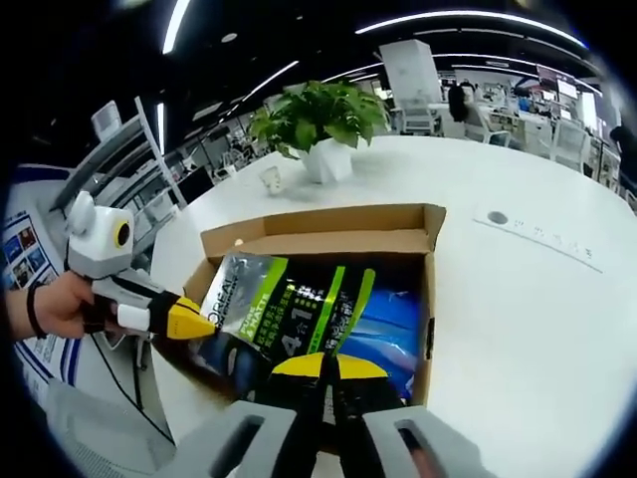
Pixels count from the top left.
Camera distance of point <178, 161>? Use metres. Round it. about 4.52 m
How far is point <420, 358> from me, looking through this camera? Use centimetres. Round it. about 12 cm
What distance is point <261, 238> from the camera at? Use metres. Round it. about 0.39 m
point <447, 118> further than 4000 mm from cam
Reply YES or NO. NO
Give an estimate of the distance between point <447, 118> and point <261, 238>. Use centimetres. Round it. about 300 cm
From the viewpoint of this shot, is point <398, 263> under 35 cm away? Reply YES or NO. YES
